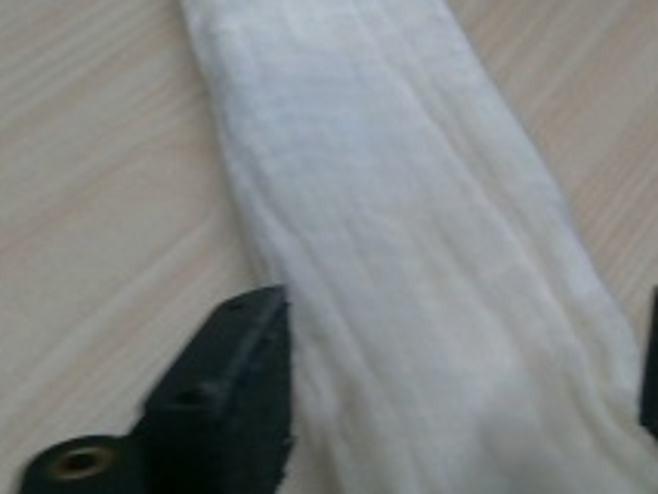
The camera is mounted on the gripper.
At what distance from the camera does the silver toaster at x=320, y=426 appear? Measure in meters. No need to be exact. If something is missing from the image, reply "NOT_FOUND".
NOT_FOUND
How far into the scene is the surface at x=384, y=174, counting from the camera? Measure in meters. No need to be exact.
Approx. 0.16 m.
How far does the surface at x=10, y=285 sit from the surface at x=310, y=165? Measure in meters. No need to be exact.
Approx. 0.07 m.
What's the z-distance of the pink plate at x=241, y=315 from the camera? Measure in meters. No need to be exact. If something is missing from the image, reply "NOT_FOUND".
NOT_FOUND
